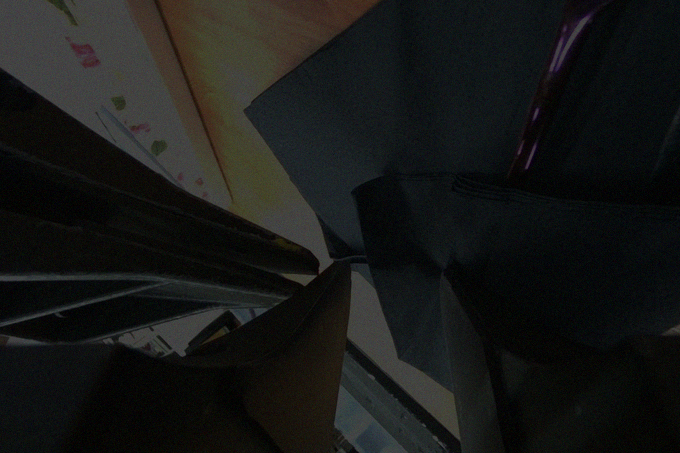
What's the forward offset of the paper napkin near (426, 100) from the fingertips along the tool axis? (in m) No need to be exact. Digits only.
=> 0.01
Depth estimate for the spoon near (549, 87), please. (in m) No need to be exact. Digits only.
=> 0.08
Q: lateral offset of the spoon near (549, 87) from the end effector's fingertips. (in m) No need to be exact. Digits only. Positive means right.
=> +0.03
